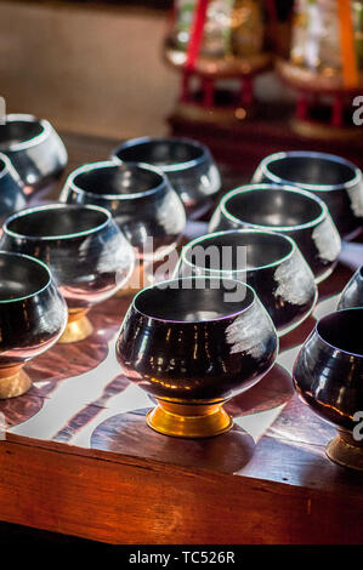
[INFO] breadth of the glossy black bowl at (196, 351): 15cm
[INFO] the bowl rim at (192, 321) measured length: 11cm
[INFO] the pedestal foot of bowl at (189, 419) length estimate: 8cm
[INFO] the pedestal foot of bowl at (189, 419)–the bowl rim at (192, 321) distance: 10cm
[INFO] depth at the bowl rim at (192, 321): 128cm
